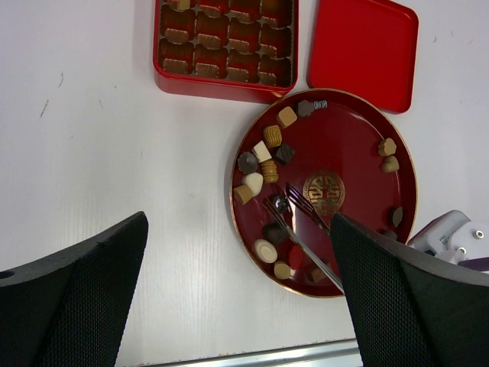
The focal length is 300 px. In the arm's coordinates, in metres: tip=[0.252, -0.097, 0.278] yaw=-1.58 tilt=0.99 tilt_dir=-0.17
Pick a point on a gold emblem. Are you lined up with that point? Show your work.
Gold emblem: at (323, 186)
Going straight down, the gripper lands at: (191, 216)
Offset right in the picture ≈ 0.196 m
Offset up in the picture ≈ 0.044 m
Picture right, in the arm's axes = (cos(yaw), sin(yaw)) = (cos(-1.58), sin(-1.58)) = (-0.009, -1.000)
Picture up, in the arm's axes = (-sin(yaw), cos(yaw)) = (1.000, -0.009)
Move = offset right · picture right + offset up · picture up = 0.196 · (-0.009, -1.000) + 0.044 · (1.000, -0.009) = (0.042, -0.196) m
Target = tip + move = (0.252, -0.097) + (0.042, -0.196) = (0.294, -0.293) m
Distance to move = √(0.042² + (-0.196)²) = 0.200 m
Lined up (within 0.02 m)? 0.200 ≥ 0.02, so no
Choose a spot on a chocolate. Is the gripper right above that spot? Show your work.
Chocolate: at (284, 153)
Going straight down, the gripper lands at: (191, 216)
Offset right in the picture ≈ 0.127 m
Offset up in the picture ≈ 0.089 m
Picture right, in the arm's axes = (cos(yaw), sin(yaw)) = (cos(-1.58), sin(-1.58)) = (-0.009, -1.000)
Picture up, in the arm's axes = (-sin(yaw), cos(yaw)) = (1.000, -0.009)
Move = offset right · picture right + offset up · picture up = 0.127 · (-0.009, -1.000) + 0.089 · (1.000, -0.009) = (0.088, -0.128) m
Target = tip + move = (0.252, -0.097) + (0.088, -0.128) = (0.340, -0.225) m
Distance to move = √(0.088² + (-0.128)²) = 0.155 m
Lined up (within 0.02 m)? 0.155 ≥ 0.02, so no
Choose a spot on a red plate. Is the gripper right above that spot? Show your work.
Red plate: at (335, 141)
Going straight down, the gripper lands at: (191, 216)
Offset right in the picture ≈ 0.216 m
Offset up in the picture ≈ 0.114 m
Picture right, in the arm's axes = (cos(yaw), sin(yaw)) = (cos(-1.58), sin(-1.58)) = (-0.009, -1.000)
Picture up, in the arm's axes = (-sin(yaw), cos(yaw)) = (1.000, -0.009)
Move = offset right · picture right + offset up · picture up = 0.216 · (-0.009, -1.000) + 0.114 · (1.000, -0.009) = (0.112, -0.217) m
Target = tip + move = (0.252, -0.097) + (0.112, -0.217) = (0.364, -0.314) m
Distance to move = √(0.112² + (-0.217)²) = 0.244 m
Lined up (within 0.02 m)? 0.244 ≥ 0.02, so no
